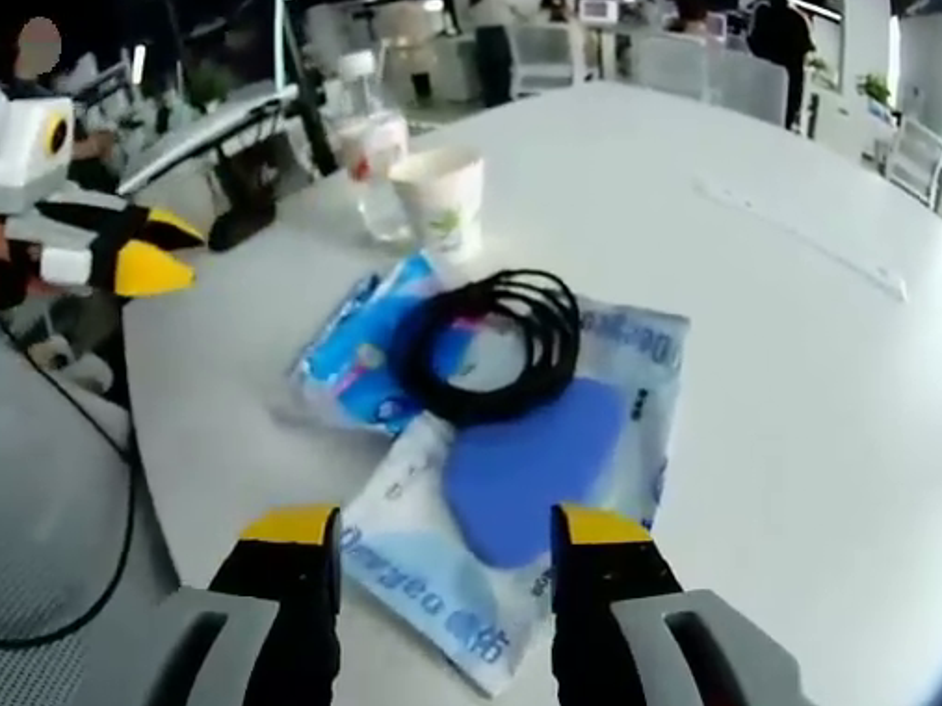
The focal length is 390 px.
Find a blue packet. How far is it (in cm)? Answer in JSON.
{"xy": [342, 376], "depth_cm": 21.1}
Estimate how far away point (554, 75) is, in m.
2.063
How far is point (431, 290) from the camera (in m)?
0.278
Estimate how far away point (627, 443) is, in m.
0.177
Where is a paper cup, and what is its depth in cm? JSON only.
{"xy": [441, 181], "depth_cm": 26.3}
